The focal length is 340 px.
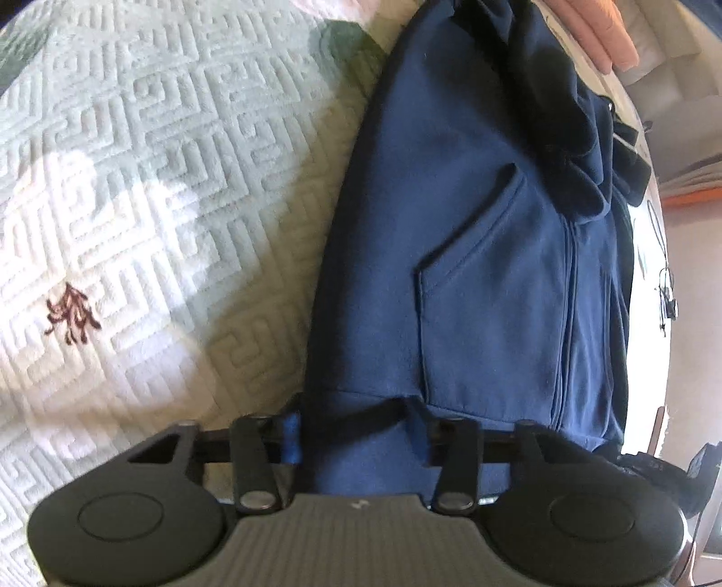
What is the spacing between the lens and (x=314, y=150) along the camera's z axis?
15.7 centimetres

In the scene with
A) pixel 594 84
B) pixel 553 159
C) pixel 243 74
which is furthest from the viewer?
pixel 594 84

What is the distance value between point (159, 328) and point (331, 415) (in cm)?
7.9

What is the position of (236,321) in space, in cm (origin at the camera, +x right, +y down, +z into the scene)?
(-5.2, 0.0, 13.8)

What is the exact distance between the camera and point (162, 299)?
0.120m

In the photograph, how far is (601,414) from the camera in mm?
337

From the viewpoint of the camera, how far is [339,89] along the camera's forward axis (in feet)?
0.540

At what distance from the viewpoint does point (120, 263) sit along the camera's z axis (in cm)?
10.9

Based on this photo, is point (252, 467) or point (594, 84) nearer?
point (252, 467)

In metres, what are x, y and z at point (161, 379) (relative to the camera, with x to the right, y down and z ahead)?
(-0.080, 0.023, 0.120)

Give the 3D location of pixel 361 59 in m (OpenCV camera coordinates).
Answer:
(0.002, -0.170, 0.172)

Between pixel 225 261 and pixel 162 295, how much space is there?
1.21 inches

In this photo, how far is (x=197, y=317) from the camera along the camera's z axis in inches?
5.06

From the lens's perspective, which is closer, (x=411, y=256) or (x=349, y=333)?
(x=349, y=333)

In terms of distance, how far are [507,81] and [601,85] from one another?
2.724ft

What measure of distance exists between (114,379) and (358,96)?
195 mm

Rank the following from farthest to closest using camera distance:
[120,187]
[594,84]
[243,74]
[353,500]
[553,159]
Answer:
[594,84]
[553,159]
[243,74]
[120,187]
[353,500]

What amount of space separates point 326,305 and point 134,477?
10.0 centimetres

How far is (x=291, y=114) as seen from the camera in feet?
0.493

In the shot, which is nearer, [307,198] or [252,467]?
[252,467]

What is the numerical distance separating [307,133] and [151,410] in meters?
0.151

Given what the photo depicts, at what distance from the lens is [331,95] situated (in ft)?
0.532

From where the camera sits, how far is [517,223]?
0.225 meters
